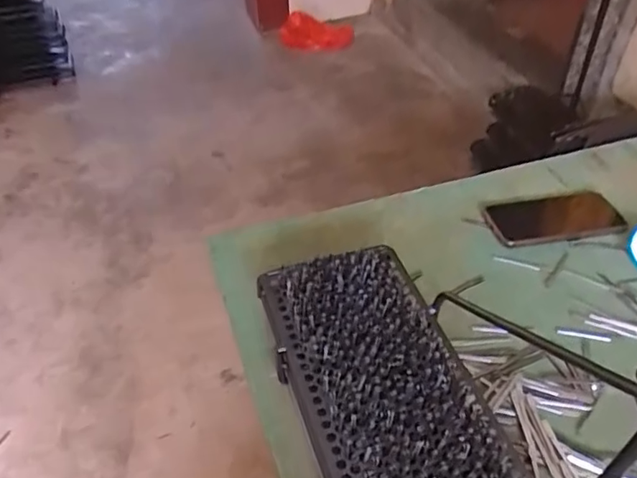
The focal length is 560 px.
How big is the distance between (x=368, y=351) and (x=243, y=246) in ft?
0.881

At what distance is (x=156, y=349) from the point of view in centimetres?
133.0

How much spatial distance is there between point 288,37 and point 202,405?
1705 millimetres

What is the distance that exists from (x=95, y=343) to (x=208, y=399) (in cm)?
37.5

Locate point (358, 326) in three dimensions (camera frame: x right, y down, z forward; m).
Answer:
(0.036, 0.080, 0.501)

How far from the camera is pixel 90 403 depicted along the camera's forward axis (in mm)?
1234

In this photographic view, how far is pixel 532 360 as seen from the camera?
0.573m

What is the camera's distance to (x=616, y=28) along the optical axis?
4.683 feet

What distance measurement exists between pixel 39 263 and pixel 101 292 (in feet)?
0.800

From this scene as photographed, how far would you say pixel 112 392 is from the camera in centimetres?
126.1

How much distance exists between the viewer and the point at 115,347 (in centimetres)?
138.8

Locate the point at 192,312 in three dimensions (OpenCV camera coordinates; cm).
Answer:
(-32.1, 18.9, 141.0)

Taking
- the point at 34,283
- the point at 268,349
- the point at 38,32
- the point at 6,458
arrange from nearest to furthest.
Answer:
the point at 268,349 → the point at 6,458 → the point at 34,283 → the point at 38,32

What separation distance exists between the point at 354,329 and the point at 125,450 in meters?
0.871

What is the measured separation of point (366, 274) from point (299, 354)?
10.6 cm

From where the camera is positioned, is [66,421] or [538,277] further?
[66,421]

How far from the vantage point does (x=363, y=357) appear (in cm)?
47.9

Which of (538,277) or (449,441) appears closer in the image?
(449,441)

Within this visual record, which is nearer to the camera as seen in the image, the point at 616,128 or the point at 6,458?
the point at 616,128

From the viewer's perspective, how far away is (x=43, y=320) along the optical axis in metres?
1.416

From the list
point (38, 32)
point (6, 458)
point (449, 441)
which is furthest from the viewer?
point (38, 32)

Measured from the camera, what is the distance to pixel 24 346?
1367 millimetres

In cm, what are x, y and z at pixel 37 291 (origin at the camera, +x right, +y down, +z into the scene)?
(-81.6, 15.2, 159.4)
